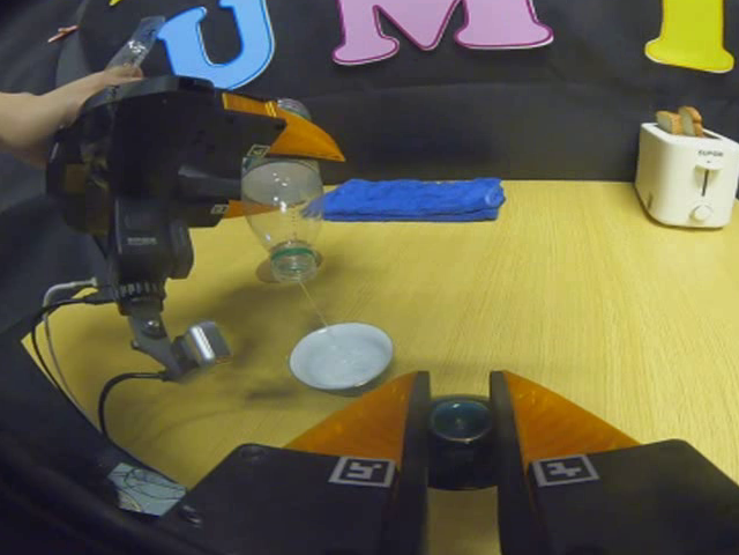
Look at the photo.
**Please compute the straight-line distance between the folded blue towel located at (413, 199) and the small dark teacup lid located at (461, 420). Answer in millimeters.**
536

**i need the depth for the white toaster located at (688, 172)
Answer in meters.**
0.326

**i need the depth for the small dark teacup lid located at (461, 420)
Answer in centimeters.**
11.6

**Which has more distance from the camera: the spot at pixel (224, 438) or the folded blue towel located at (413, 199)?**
folded blue towel located at (413, 199)

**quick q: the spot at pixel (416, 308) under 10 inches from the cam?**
no

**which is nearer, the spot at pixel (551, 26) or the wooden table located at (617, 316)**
wooden table located at (617, 316)

